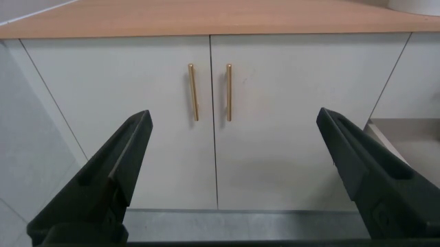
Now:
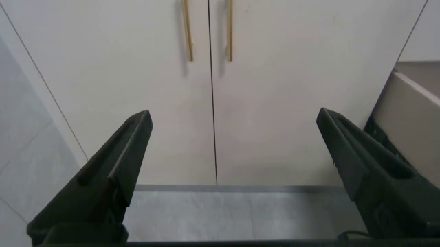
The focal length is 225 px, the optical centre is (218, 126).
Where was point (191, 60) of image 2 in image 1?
[197, 120]
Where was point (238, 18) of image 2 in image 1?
[236, 87]
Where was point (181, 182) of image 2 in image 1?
[186, 207]
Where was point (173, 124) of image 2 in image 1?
[180, 162]
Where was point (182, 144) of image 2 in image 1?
[188, 177]
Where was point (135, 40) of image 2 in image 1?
[150, 102]
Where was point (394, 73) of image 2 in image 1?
[368, 124]
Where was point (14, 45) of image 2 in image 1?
[48, 104]
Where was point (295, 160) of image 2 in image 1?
[287, 190]
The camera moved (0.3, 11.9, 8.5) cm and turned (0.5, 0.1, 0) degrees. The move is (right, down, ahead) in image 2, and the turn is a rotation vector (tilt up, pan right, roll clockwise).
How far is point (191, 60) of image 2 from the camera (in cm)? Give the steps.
In image 1: (197, 120)
Lens distortion: small
Without the rotation = (197, 120) rotated by (-0.5, -0.1, 0) degrees = (197, 122)
Parallax in y = 122 - 60 = 62 px
Pixels from centre = 122 - 126 = -4 px
Depth = (focal length * move down - pixels from centre * move ahead) / parallax = (225 * 11.9 - (-4) * 8.5) / 62 = (2677.5 - (-34)) / 62 = 2711.5 / 62 = 43.7 cm
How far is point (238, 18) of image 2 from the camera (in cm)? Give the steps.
In image 1: (236, 87)
Lens distortion: small
Without the rotation = (236, 87) rotated by (-0.5, -0.1, 0) degrees = (236, 89)
Parallax in y = 89 - 18 = 71 px
Pixels from centre = 89 - 126 = -37 px
Depth = (focal length * move down - pixels from centre * move ahead) / parallax = (225 * 11.9 - (-37) * 8.5) / 71 = (2677.5 - (-314.5)) / 71 = 2992 / 71 = 42.1 cm
